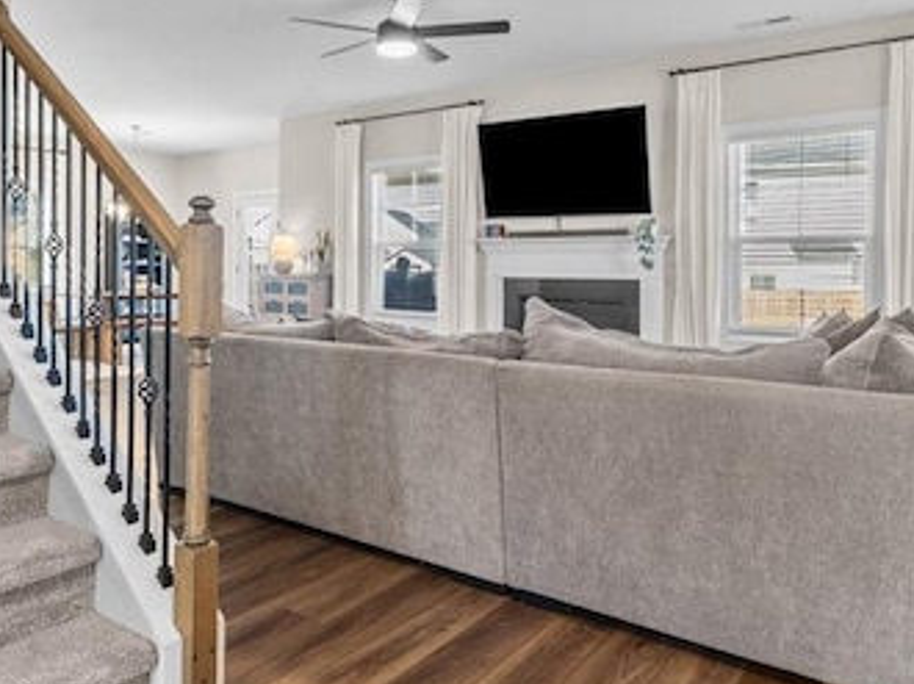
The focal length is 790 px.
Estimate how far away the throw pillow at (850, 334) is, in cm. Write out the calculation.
Opposite edges: (828, 346), (881, 310)
Actual size ≈ 21.9 cm
Size in pixels = √((881 − 828)² + (346 − 310)²) = 64 px
Distance = focal length × actual size / size in pixels = 790 × 21.9 / 64 = 270.3 cm
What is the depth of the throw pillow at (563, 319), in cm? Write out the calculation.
Opposite edges: (522, 330), (595, 327)
Actual size ≈ 25.1 cm
Size in pixels = √((595 − 522)² + (330 − 327)²) = 73 px
Distance = focal length × actual size / size in pixels = 790 × 25.1 / 73 = 271.6 cm
